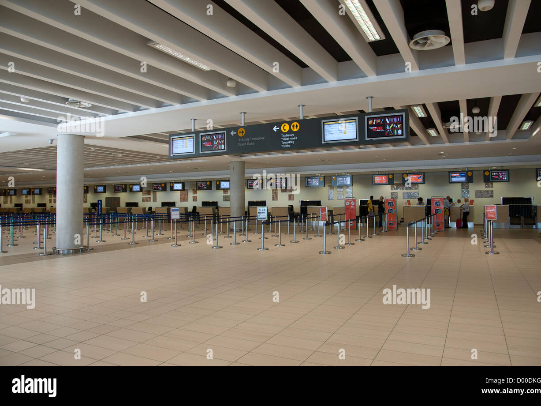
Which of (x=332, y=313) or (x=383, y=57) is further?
(x=383, y=57)

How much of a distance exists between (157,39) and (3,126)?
7807 mm

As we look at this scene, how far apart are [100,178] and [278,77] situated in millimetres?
28860

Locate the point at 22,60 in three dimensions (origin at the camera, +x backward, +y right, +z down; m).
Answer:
(-6.31, -4.19, -2.41)

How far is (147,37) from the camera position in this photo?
5625 mm

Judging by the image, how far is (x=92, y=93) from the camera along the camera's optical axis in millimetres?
7911

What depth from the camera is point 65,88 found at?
7790 mm

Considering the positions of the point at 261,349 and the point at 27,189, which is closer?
the point at 261,349

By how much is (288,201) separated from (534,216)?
1448 cm

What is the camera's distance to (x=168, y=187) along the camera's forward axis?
97.3ft

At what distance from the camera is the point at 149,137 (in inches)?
520

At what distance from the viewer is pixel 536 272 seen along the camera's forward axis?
761cm

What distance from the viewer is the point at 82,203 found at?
440 inches

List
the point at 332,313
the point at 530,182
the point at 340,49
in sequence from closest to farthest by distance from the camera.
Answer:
the point at 332,313
the point at 340,49
the point at 530,182

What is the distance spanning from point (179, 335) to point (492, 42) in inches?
250

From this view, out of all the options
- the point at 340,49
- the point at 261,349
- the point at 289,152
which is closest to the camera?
the point at 261,349

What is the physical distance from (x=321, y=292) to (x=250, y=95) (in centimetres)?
418

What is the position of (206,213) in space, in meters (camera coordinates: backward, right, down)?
(-27.91, -4.85, 0.82)

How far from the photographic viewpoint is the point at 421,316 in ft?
16.2

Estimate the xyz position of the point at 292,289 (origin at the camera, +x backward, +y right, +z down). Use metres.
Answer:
(-6.61, 0.40, 1.55)

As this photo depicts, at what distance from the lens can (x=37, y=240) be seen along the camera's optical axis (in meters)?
15.7

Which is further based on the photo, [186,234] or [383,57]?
[186,234]

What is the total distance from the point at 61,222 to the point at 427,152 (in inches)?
567
